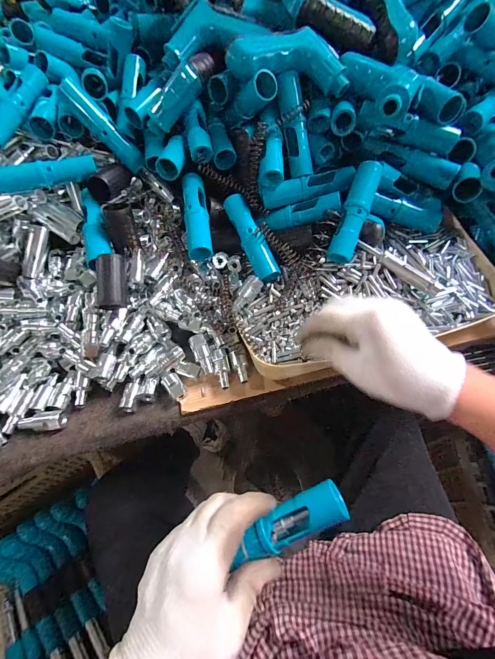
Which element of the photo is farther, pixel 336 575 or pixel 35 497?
pixel 35 497

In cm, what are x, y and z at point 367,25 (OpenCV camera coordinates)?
(15.2, -38.5, 39.0)

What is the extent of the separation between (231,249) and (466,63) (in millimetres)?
426

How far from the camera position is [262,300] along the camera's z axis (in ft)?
1.289

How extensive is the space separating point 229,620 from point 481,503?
64.6cm

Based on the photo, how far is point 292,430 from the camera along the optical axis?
911 mm

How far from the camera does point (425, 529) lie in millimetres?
407

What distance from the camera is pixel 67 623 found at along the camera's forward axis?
0.654 m

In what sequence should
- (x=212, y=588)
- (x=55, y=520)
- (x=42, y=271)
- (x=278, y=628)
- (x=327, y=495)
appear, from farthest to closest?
(x=55, y=520)
(x=42, y=271)
(x=278, y=628)
(x=327, y=495)
(x=212, y=588)

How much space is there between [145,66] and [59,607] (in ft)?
3.460

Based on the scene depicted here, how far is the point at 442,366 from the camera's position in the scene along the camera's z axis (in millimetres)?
233

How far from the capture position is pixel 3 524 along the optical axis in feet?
2.306

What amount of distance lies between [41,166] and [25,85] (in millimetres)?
155

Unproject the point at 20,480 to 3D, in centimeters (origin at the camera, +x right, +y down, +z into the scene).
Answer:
(-51.3, 34.1, 69.7)

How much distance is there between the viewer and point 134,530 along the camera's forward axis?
2.274 ft

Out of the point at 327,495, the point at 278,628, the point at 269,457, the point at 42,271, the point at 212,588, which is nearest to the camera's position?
the point at 212,588

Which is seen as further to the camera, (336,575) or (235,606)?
(336,575)

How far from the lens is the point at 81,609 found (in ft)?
2.141

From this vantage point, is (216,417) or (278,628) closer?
(278,628)

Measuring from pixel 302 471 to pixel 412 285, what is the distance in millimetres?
684

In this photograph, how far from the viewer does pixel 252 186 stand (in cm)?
41.5

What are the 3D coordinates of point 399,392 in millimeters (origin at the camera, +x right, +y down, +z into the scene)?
(117, 49, 238)

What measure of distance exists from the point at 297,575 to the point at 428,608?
149mm
